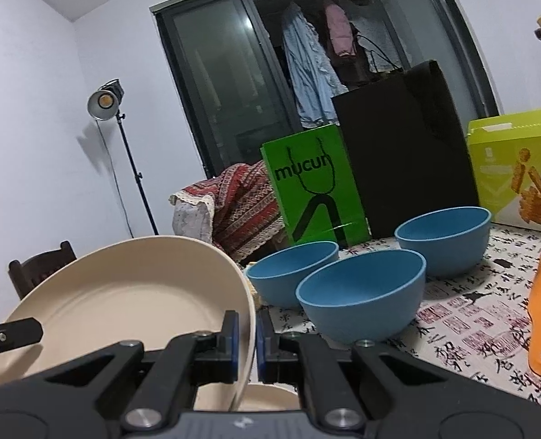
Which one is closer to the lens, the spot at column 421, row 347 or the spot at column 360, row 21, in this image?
The spot at column 421, row 347

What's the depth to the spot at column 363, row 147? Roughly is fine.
0.7 m

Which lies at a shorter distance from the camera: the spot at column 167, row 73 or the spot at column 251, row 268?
The spot at column 251, row 268

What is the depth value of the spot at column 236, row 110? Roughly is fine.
2.2 m

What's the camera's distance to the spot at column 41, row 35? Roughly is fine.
1.5 m

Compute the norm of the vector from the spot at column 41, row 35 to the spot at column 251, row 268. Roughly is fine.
2.0 m

